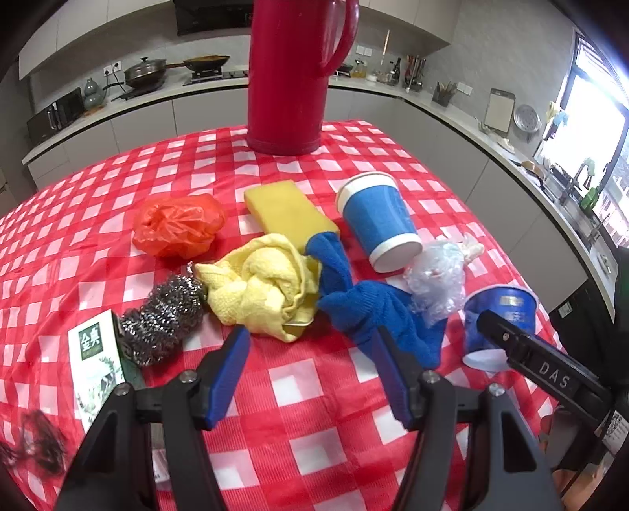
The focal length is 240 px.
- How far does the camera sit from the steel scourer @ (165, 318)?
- Approximately 13.7 cm.
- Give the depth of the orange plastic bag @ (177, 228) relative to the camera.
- Approximately 17.0 cm.
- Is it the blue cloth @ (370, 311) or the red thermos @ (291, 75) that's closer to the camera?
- The blue cloth.
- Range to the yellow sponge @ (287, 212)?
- Approximately 23.0 cm.
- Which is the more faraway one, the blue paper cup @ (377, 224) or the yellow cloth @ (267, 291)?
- The blue paper cup.
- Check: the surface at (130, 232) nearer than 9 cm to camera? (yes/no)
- No.
